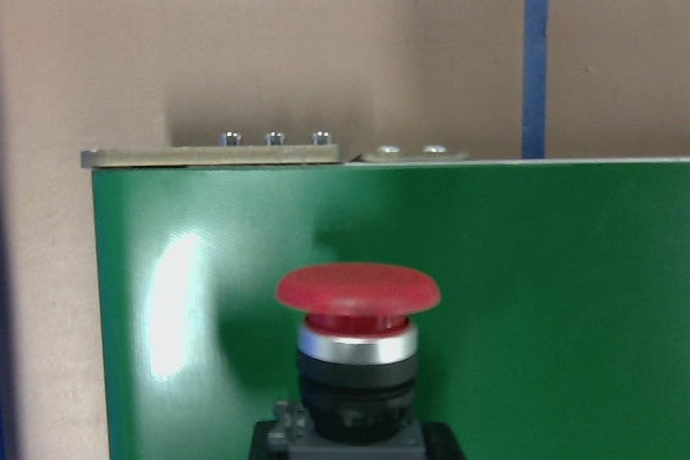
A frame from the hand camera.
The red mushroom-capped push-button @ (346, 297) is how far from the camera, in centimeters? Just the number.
13.8
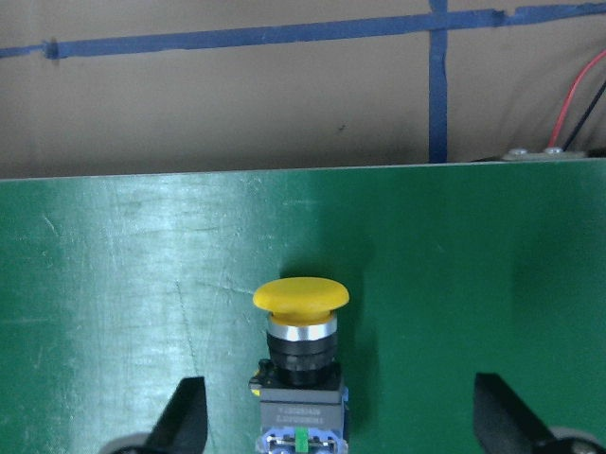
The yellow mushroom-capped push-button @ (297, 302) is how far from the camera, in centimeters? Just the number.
17.9
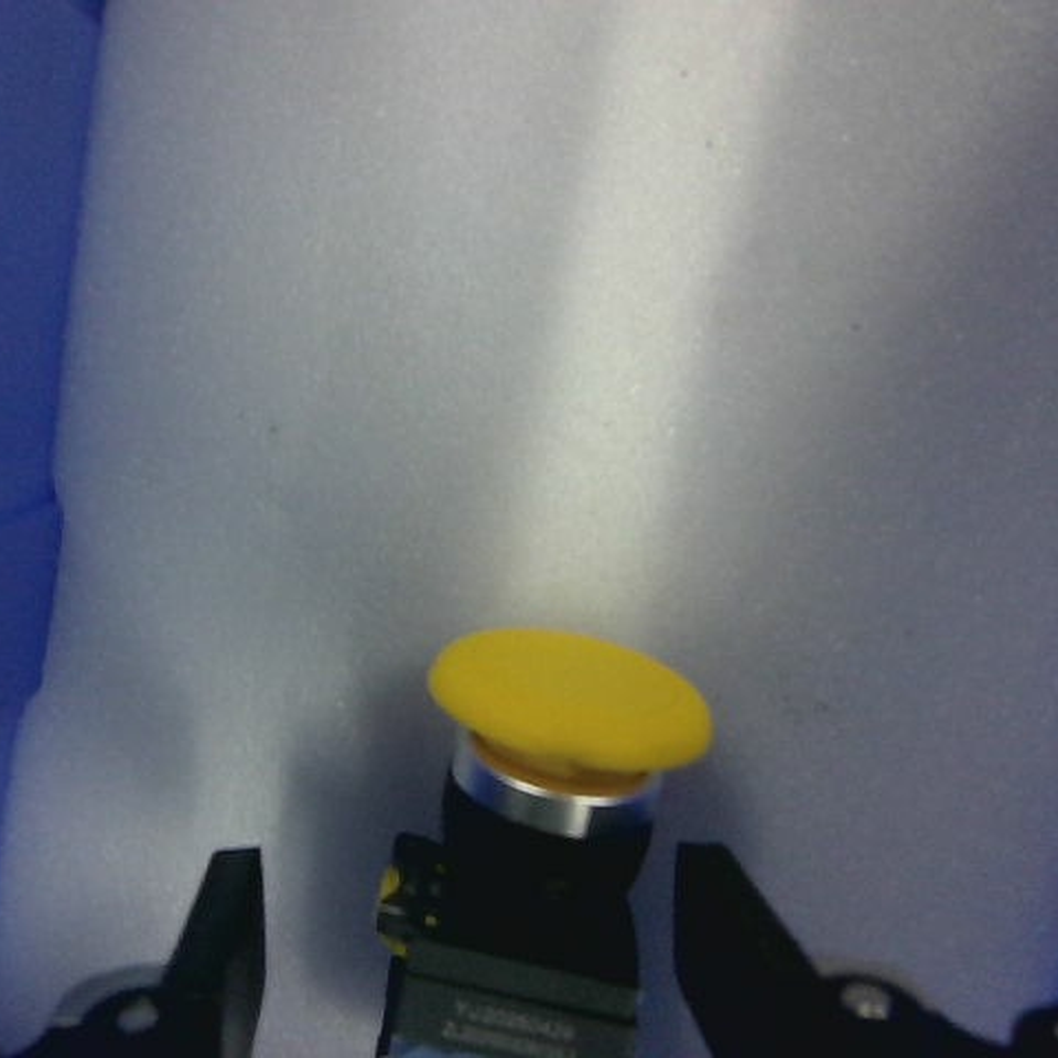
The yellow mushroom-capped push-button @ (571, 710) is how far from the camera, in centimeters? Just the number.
14.2
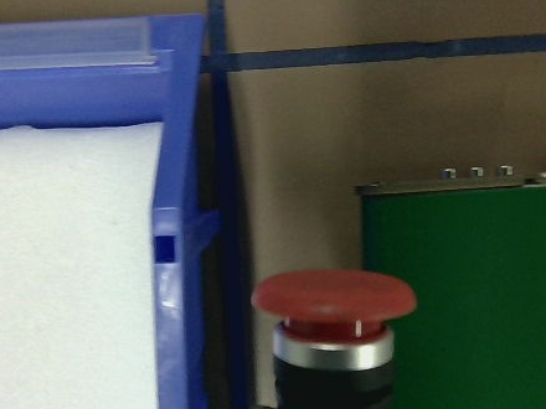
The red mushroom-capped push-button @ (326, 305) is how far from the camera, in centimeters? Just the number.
15.8
